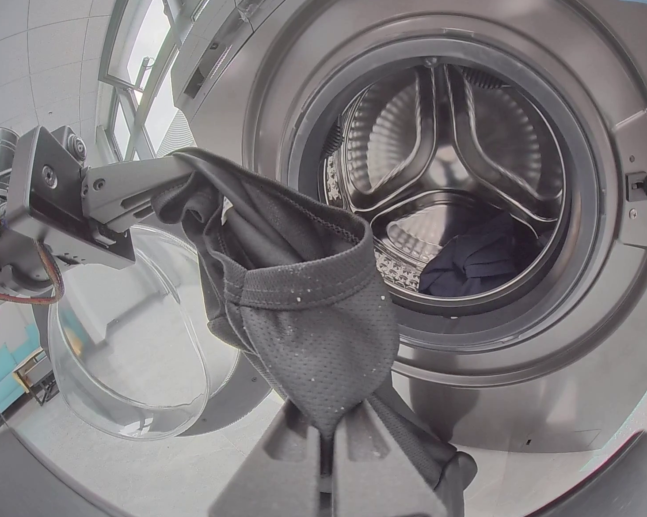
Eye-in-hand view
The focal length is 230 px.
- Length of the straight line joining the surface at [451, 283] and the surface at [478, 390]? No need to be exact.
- 19 cm.
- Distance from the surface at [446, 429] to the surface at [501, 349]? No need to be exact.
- 23 cm.
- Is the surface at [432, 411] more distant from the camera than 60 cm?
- No.
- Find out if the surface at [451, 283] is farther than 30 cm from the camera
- Yes.
